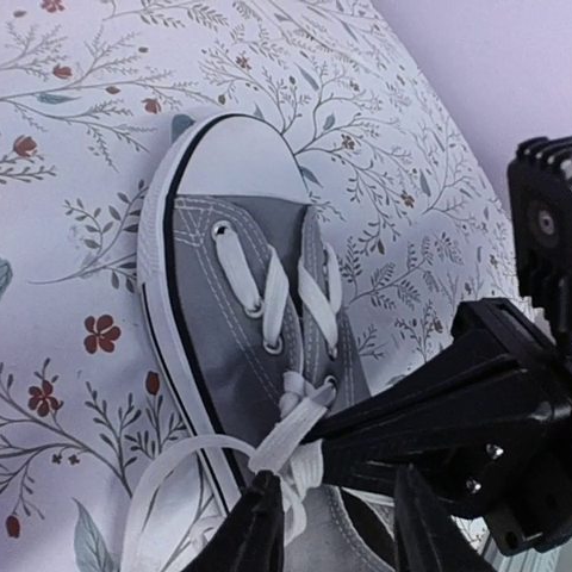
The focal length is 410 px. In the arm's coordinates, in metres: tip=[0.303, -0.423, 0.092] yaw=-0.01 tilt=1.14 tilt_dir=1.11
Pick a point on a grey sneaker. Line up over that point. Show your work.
Grey sneaker: at (238, 268)
Where the gripper would land: (210, 480)
Offset right in the picture ≈ -0.011 m (measured in the arm's xy plane; from this camera angle, the point appears right of the landing spot)
Offset up in the picture ≈ 0.079 m
Picture right, in the arm's axes = (cos(yaw), sin(yaw)) = (cos(-0.01), sin(-0.01)) = (1.000, -0.010)
Picture up, in the arm's axes = (-sin(yaw), cos(yaw)) = (0.010, 1.000)
Move = offset right × picture right + offset up × picture up = -0.011 × (1.000, -0.010) + 0.079 × (0.010, 1.000) = (-0.010, 0.079) m
New position = tip + move = (0.303, -0.423) + (-0.010, 0.079) = (0.293, -0.344) m
Length of the move = √((-0.010)² + 0.079²) = 0.080 m
Lined up before the move (within 0.02 m)? 0.080 ≥ 0.02, so no
